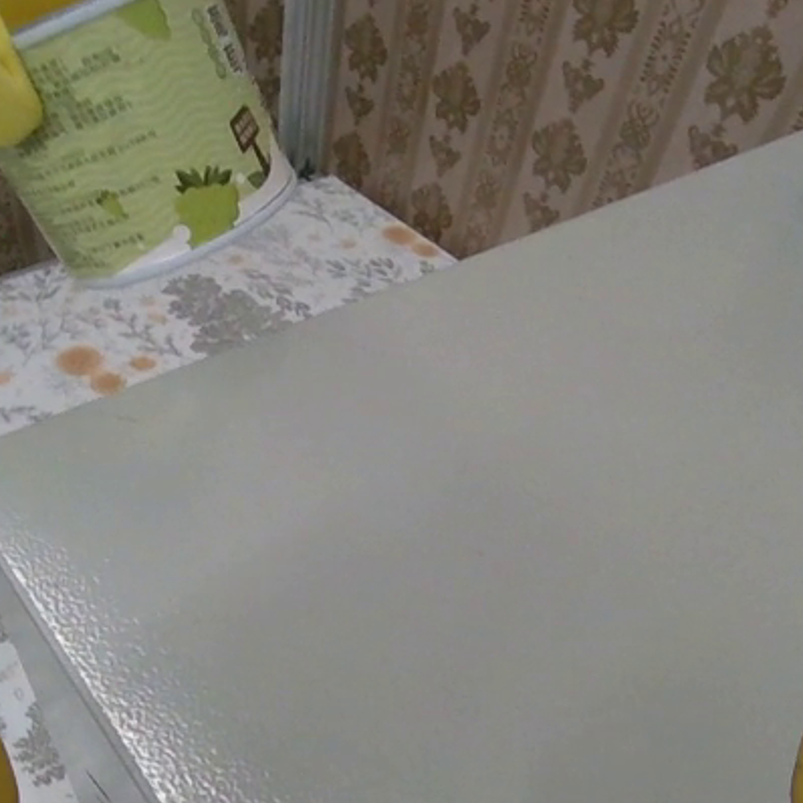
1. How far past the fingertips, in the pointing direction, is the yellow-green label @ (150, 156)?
Close to 13.9 cm.
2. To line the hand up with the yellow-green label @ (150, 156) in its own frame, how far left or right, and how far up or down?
The gripper should go 6.1 cm to the left and 5.9 cm up.
